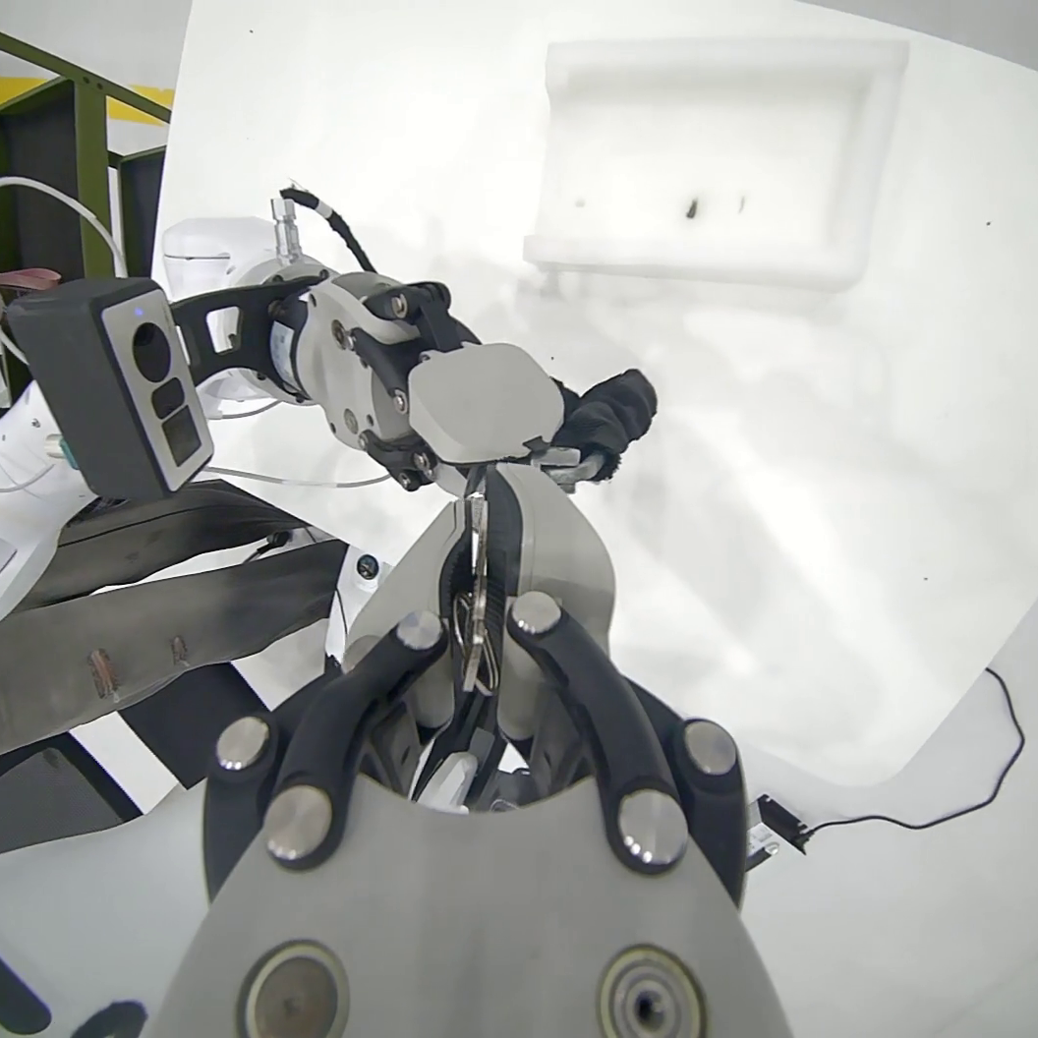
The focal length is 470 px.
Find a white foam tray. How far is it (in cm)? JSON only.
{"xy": [716, 166], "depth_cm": 35.3}
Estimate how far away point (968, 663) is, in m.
0.37
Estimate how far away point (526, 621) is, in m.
0.08
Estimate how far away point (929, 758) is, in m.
0.96
